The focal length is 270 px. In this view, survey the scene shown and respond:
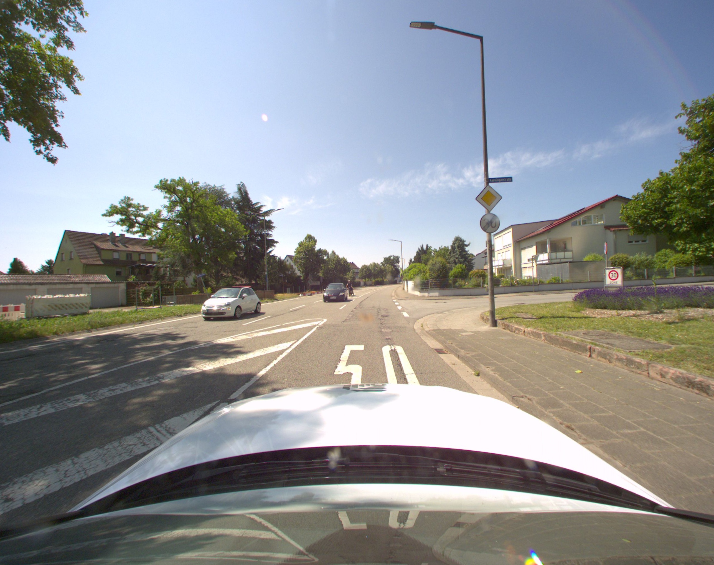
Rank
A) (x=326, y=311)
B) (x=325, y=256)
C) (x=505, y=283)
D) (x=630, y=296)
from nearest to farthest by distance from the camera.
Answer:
(x=630, y=296) < (x=326, y=311) < (x=505, y=283) < (x=325, y=256)

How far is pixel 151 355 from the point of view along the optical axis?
20.2 feet

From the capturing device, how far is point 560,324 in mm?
6425

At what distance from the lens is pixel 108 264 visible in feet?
146

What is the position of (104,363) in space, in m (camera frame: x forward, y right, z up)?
(5.62, -5.18, -1.64)

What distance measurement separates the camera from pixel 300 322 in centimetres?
1087

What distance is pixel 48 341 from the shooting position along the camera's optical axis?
8.36m

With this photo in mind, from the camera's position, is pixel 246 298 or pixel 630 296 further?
pixel 246 298

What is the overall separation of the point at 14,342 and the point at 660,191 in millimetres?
21844

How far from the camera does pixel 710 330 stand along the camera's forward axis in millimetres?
4913

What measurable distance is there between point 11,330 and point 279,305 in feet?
41.4

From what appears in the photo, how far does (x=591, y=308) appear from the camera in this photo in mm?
8409

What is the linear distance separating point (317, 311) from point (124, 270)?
1921 inches

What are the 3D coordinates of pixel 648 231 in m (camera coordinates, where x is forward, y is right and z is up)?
(10.41, 11.51, 1.97)

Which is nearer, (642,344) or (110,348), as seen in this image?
(642,344)

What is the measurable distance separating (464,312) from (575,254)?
98.5 ft

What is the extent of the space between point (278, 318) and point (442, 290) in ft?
50.8

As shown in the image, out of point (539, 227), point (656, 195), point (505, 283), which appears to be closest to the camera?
point (656, 195)

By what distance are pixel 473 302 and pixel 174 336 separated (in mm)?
14951

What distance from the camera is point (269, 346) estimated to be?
6.71 m

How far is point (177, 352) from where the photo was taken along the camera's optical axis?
6369mm

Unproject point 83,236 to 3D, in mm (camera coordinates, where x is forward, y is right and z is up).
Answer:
(44899, -44850, 7396)

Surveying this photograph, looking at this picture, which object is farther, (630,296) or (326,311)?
(326,311)
